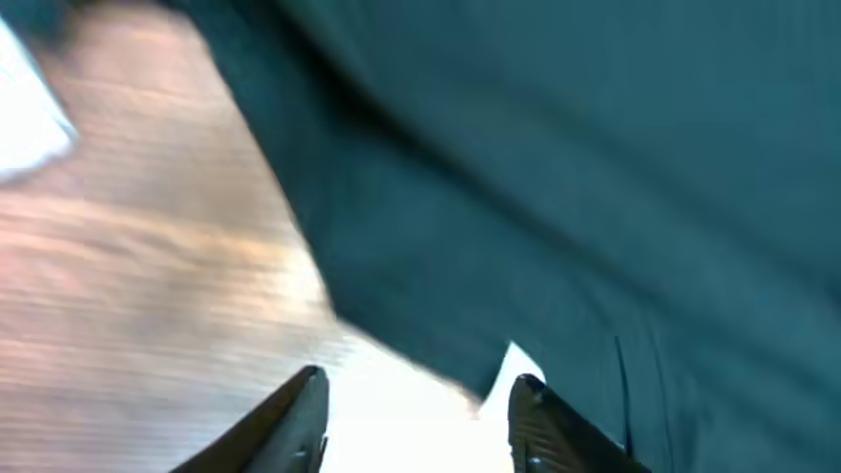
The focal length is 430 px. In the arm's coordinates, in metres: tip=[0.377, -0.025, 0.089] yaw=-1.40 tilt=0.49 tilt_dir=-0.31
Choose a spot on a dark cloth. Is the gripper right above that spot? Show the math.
Dark cloth: at (556, 159)
Going straight down, the gripper lands at: (366, 307)
Offset right in the picture: about 0.092 m
Offset up in the picture: about 0.069 m
Picture right, in the arm's axes = (cos(yaw), sin(yaw)) = (cos(-1.40), sin(-1.40)) = (0.170, -0.985)
Picture up, in the arm's axes = (-sin(yaw), cos(yaw)) = (0.985, 0.170)
Move = offset right * picture right + offset up * picture up = 0.092 * (0.170, -0.985) + 0.069 * (0.985, 0.170) = (0.084, -0.079) m
Target = tip + move = (0.377, -0.025) + (0.084, -0.079) = (0.461, -0.104) m
Distance to move = sqrt(0.084^2 + (-0.079)^2) = 0.115 m
Lined up (within 0.02 m)? 0.115 >= 0.02, so no
